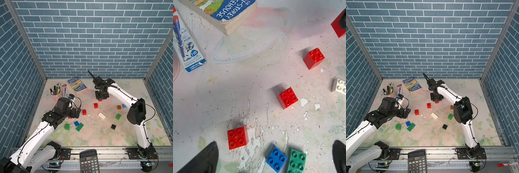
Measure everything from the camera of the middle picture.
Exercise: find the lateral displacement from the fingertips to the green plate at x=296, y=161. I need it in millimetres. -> 43 millimetres right
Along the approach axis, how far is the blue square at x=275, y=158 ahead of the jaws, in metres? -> roughly 0.074 metres
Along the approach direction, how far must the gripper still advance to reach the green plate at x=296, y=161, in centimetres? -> roughly 7.3 centimetres
